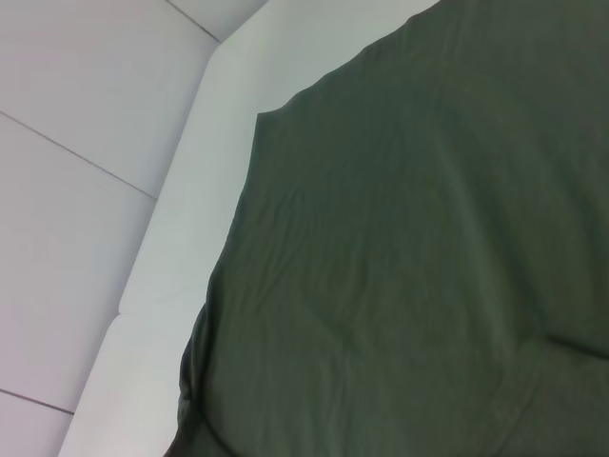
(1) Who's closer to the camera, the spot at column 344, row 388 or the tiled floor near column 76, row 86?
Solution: The spot at column 344, row 388
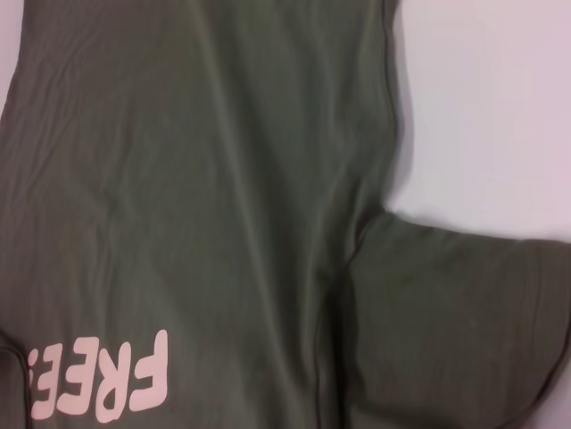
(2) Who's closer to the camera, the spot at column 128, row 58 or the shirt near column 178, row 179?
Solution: The shirt near column 178, row 179
